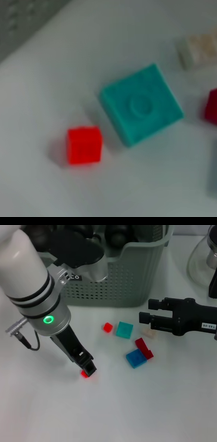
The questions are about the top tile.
**How wide is the teal block at (x=139, y=104), so I know how far to open the claw?**
approx. 3.5 cm

**Looking at this photo, what's the depth of the teal block at (x=139, y=104)?**
approx. 23.0 cm

**How far would I have to move to get from the teal block at (x=139, y=104) to the small red cube at (x=83, y=144) in a straight line?**
approx. 3.7 cm

